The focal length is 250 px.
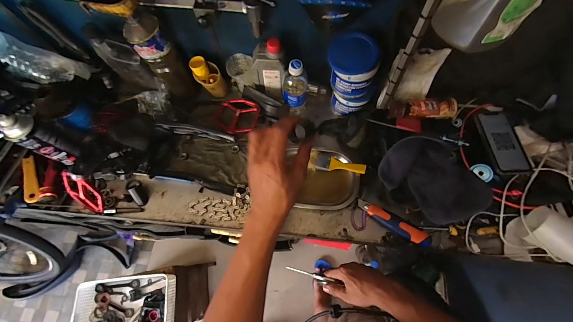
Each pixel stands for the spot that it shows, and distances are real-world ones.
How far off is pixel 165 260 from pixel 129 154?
99.3 centimetres

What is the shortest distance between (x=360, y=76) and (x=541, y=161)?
1.381 feet

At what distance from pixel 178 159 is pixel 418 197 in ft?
1.888

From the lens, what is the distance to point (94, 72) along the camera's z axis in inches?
26.71

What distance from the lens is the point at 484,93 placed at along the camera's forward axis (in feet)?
1.921

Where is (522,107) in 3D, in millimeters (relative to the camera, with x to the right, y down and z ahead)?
(545, -123, 568)

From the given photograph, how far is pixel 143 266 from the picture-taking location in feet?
4.406

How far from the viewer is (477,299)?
2.605ft

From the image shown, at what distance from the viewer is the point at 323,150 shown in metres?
0.612

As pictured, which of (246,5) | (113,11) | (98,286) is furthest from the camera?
(98,286)

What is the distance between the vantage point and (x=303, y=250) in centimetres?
133.5

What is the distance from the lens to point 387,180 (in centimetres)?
53.6

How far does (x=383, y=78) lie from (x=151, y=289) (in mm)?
1068

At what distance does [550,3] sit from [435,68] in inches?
7.95

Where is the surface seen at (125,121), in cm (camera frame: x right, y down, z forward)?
(-43.0, -10.5, 65.5)

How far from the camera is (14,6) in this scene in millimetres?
543

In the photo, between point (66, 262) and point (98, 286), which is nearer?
point (98, 286)

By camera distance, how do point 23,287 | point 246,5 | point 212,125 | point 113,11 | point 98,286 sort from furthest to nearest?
point 23,287
point 98,286
point 212,125
point 246,5
point 113,11

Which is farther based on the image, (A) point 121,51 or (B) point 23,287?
(B) point 23,287

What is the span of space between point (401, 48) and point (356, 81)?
107 millimetres

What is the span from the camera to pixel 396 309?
17.38 inches

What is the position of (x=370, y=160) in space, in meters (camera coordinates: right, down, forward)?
(0.205, -0.001, 0.600)

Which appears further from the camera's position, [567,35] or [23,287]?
[23,287]
